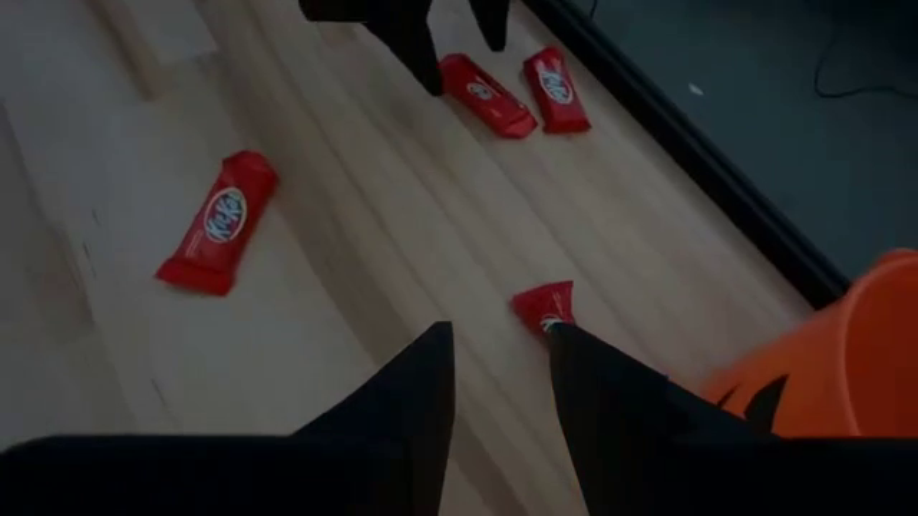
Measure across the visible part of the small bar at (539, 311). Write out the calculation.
Actual span ≈ 3.3 cm
Endpoints: (519, 319), (571, 300)
Span in the image = √((571 - 519)² + (319 - 300)²) = 55 px
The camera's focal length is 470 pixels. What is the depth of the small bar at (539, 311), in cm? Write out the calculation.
Depth = focal length × actual span / span in the image = 470 × 3.3 / 55 = 28.2 cm
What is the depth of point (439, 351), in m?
0.09
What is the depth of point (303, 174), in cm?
30.2
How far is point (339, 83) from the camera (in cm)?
34.0
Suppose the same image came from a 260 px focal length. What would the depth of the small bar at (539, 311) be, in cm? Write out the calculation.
Depth = focal length × actual span / span in the image = 260 × 3.3 / 55 = 15.6 cm
